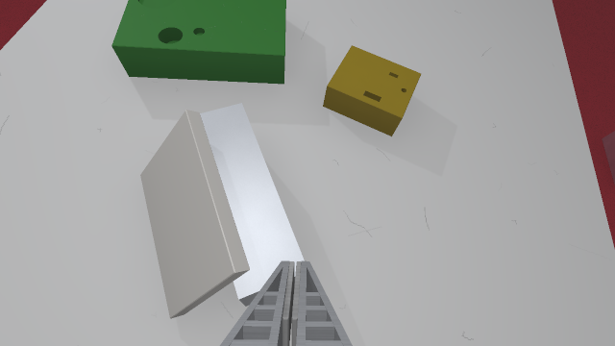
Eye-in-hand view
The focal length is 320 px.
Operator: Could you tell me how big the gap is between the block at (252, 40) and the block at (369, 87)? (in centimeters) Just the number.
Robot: 4.4
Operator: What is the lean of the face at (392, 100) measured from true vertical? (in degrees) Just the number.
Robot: 90
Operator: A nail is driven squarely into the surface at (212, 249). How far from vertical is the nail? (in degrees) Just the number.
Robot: 51
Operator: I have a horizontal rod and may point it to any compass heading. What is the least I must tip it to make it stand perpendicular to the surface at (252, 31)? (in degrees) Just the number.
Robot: 90
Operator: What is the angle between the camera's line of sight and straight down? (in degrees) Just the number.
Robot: 27
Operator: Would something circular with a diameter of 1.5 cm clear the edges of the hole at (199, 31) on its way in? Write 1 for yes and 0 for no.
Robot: 0
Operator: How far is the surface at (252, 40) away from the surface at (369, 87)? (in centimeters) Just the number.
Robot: 11.1
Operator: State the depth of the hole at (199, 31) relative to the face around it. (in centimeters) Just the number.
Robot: 0.6
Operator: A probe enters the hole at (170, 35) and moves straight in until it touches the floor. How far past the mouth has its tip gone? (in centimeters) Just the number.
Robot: 1.4
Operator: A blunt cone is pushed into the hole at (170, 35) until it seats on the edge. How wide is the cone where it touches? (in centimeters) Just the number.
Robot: 2.0
